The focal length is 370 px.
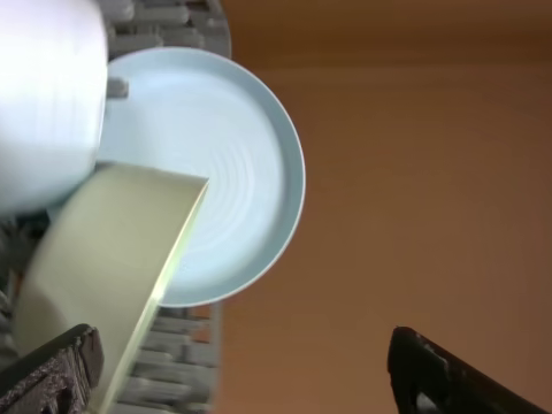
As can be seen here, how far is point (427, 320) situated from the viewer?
1.886 feet

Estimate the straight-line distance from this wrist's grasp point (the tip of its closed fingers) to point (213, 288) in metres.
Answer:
0.18

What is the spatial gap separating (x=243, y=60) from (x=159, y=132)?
33.7 cm

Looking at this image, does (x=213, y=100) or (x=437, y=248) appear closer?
(x=213, y=100)

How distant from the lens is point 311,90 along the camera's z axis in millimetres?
600

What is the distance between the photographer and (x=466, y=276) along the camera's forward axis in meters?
0.58

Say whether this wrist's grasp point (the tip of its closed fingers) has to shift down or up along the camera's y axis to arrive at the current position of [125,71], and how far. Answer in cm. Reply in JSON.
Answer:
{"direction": "up", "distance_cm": 13.2}

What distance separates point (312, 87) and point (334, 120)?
0.06 meters

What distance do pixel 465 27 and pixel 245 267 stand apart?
0.48 metres

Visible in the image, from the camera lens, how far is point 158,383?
0.38 meters

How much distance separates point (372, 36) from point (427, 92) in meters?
0.13

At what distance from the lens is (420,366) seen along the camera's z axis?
0.265 ft

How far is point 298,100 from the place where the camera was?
1.970 feet

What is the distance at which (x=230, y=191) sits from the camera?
29.5 cm

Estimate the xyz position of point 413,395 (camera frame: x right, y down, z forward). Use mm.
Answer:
(30, 41, 85)

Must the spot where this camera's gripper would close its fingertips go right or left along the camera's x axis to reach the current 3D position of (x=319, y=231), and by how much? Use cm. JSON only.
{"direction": "right", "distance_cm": 7.4}

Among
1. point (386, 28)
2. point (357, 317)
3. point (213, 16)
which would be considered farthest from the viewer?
point (357, 317)

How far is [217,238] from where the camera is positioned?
11.39 inches

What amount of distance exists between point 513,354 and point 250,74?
0.56 metres

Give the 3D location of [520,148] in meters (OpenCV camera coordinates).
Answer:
(0.362, -0.087, 0.585)

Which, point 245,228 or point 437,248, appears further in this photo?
point 437,248

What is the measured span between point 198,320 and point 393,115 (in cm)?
42.1

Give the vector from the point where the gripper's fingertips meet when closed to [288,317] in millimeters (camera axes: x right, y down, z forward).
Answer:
(26, 137, 486)

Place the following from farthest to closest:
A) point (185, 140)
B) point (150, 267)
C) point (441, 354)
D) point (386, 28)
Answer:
point (386, 28) > point (185, 140) > point (150, 267) > point (441, 354)

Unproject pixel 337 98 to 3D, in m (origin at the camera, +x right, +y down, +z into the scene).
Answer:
(0.096, -0.172, 0.599)

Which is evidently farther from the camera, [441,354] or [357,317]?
[357,317]

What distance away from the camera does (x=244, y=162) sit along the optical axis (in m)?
0.30
